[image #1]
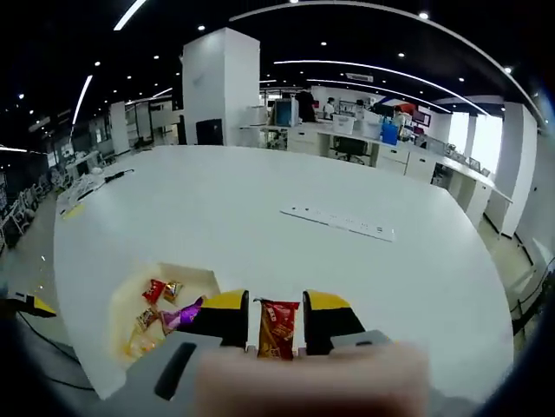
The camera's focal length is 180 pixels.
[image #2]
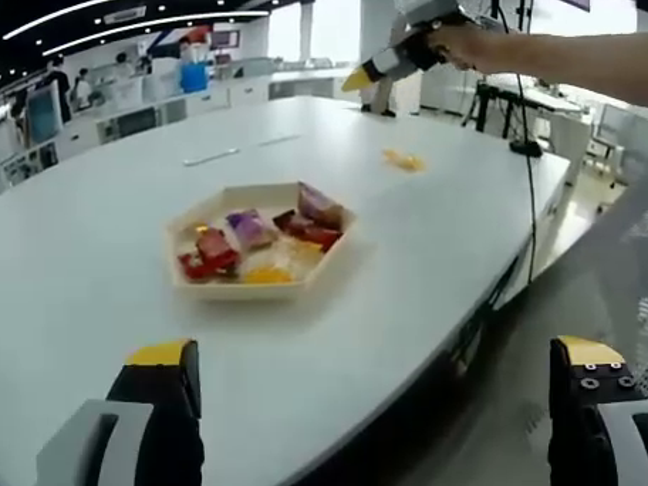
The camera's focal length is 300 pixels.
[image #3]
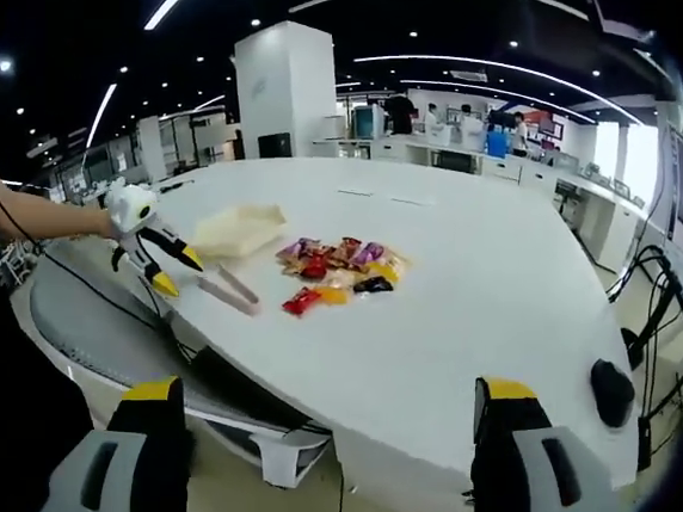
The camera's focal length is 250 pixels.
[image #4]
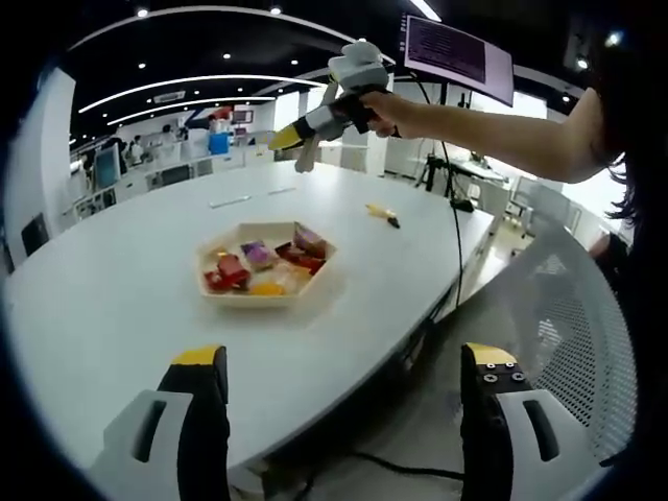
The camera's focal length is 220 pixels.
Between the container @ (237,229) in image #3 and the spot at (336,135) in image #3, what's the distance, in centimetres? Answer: Looks like 262.4 cm.
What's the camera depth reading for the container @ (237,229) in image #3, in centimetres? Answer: The depth is 52.4 cm.
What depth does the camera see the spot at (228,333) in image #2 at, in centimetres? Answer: Its depth is about 23.6 cm.
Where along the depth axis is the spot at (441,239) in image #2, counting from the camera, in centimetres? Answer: Roughly 33.1 cm.
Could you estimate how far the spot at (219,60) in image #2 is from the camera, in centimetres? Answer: It's 448.0 cm away.
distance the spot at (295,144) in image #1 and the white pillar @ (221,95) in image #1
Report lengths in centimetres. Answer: Around 141.7 cm.
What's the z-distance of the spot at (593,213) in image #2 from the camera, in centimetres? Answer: About 177.5 cm from the camera.
